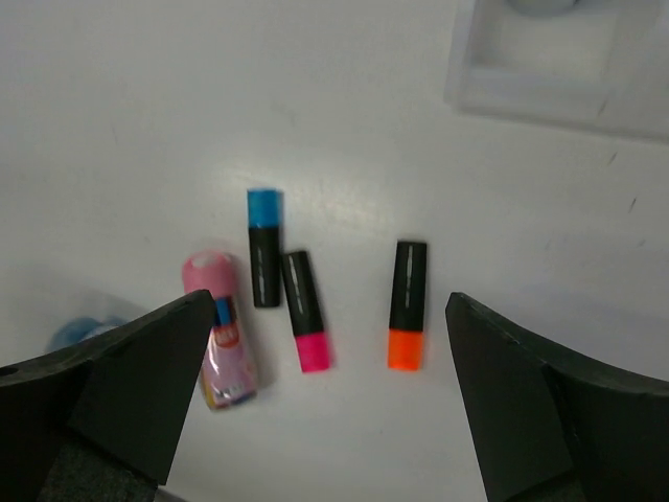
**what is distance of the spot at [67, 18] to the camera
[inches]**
16.4 inches

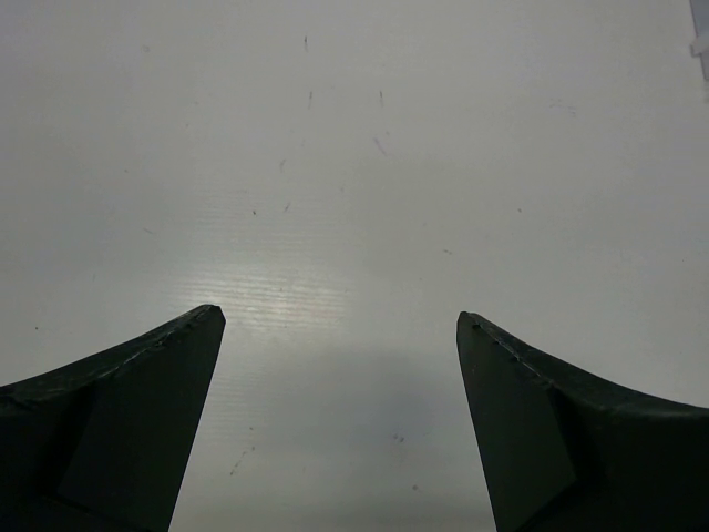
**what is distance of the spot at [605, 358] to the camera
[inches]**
14.6 inches

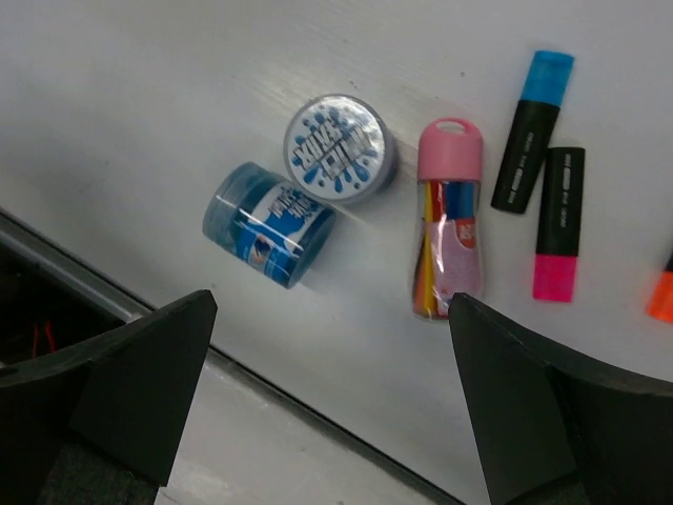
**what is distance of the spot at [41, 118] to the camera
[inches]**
13.9 inches

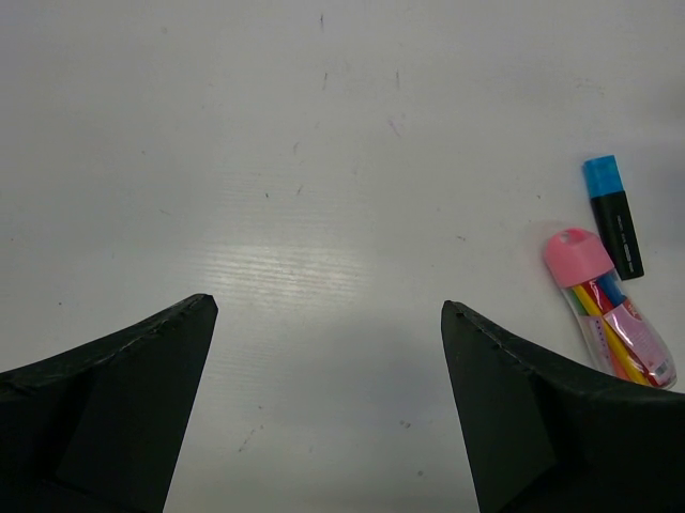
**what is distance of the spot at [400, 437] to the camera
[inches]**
13.3 inches

